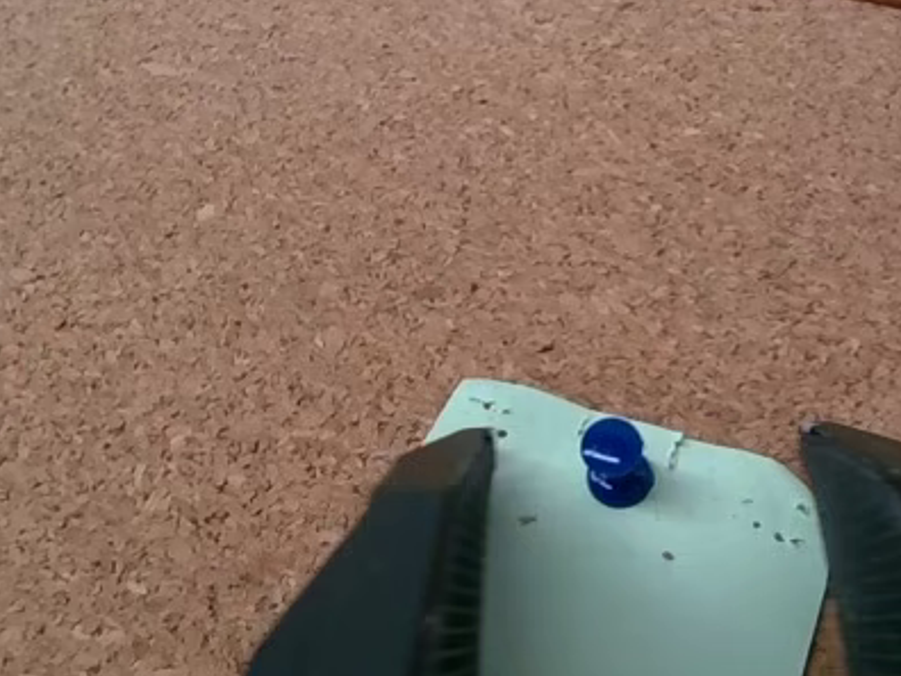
Measured end to end, the blue pushpin at pixel (613, 458) is approximately 1 centimetre.
The green note at pixel (626, 672) is at a depth of 9 centimetres.
